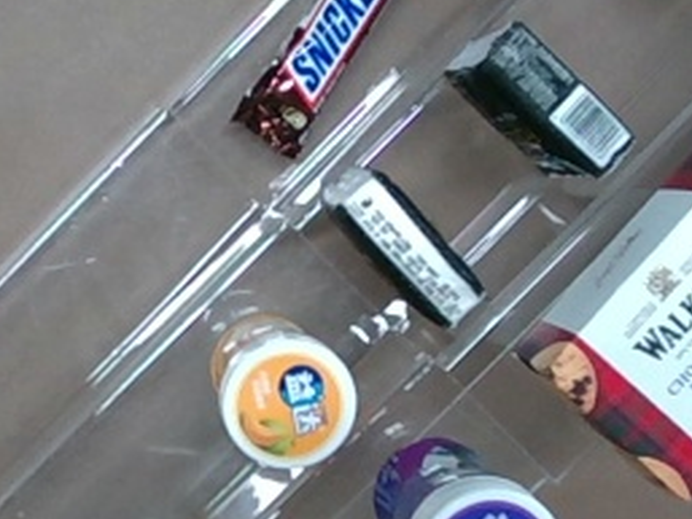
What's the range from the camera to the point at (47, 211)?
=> 22.0 inches.
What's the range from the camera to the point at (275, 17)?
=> 22.5 inches.
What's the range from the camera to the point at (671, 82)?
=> 24.5 inches.
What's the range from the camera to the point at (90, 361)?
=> 22.2 inches.
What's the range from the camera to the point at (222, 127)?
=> 22.4 inches.
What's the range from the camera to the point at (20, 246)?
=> 21.9 inches.
